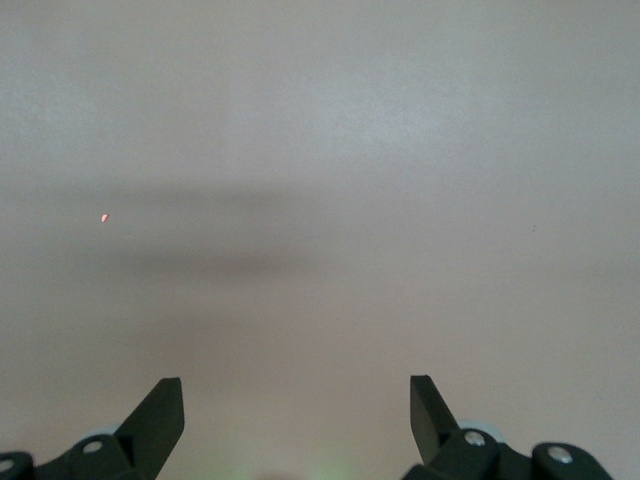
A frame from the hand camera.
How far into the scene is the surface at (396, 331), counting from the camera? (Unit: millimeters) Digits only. 626
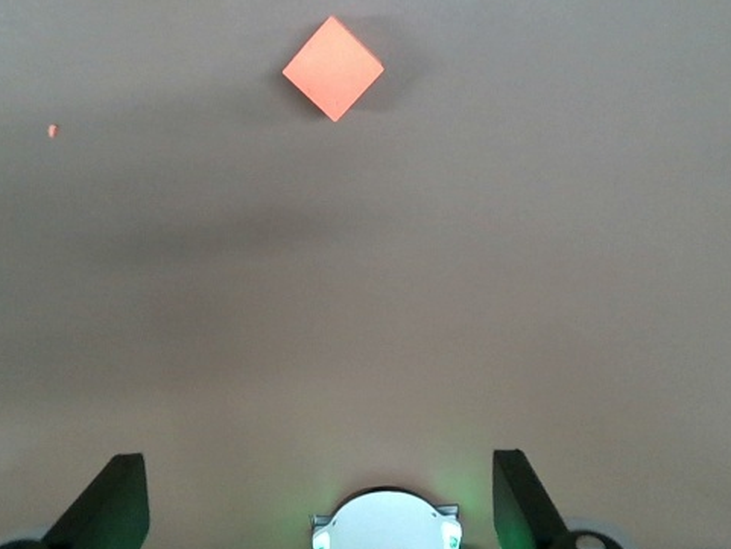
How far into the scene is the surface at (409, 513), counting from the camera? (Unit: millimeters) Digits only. 719
